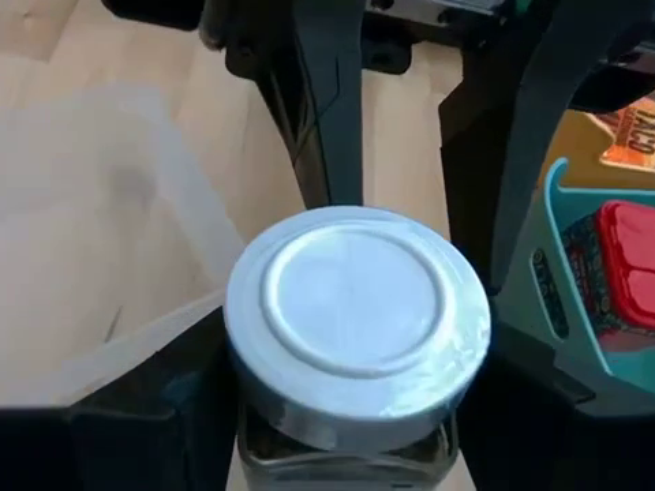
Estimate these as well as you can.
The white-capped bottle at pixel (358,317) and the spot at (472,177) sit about 6.3 cm from each other.
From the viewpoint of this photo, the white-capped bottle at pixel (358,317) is 7.4 cm away.
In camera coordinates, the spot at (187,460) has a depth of 6.3 cm.
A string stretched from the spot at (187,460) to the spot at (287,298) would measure 2.9 cm.
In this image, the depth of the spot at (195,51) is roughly 30.9 cm.
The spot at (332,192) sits 9.4 cm from the camera.
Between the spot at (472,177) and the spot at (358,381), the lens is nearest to the spot at (358,381).
